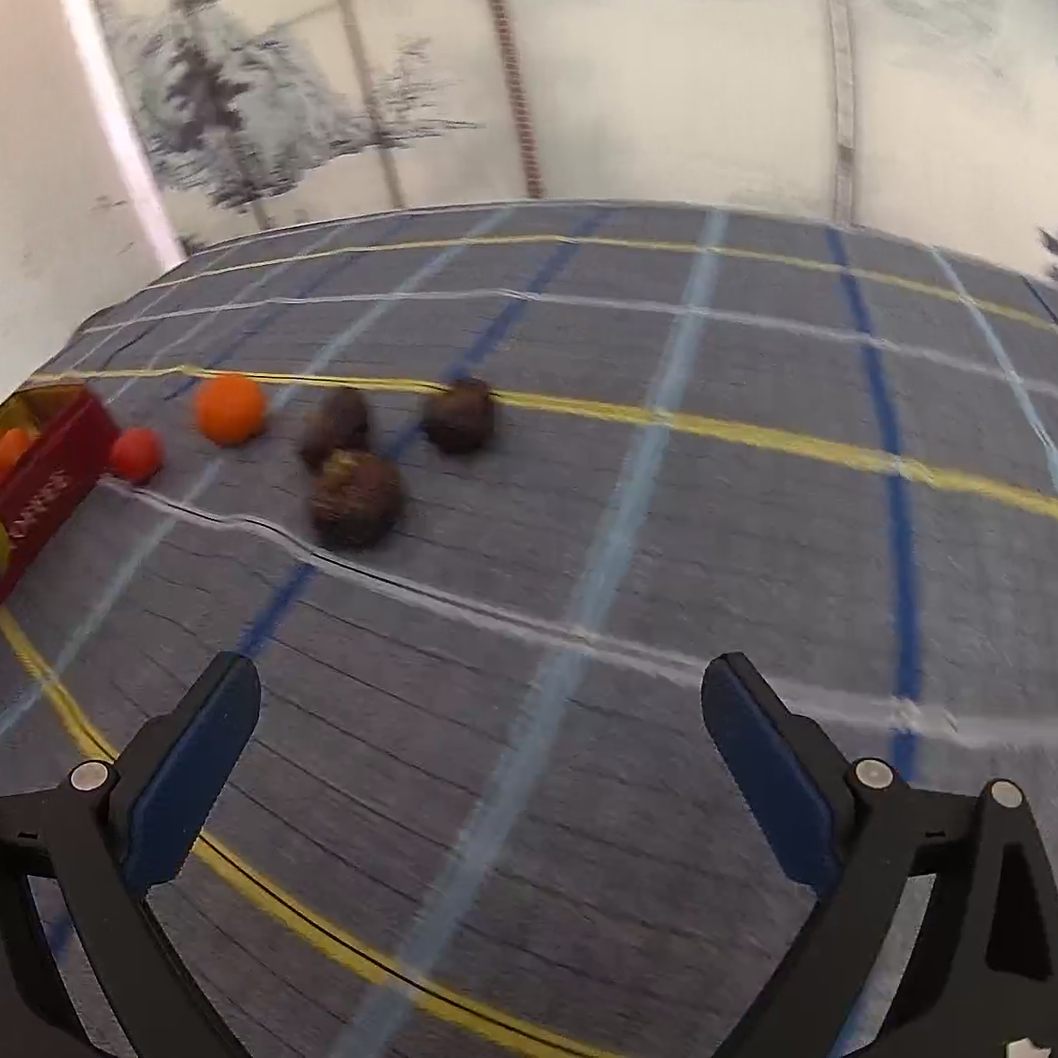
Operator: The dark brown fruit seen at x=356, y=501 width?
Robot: I'd estimate 1.4 inches.
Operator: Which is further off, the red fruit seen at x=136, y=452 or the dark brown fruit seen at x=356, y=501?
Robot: The red fruit lies farther out.
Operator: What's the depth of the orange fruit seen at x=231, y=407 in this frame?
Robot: I'd say 10.2 inches.
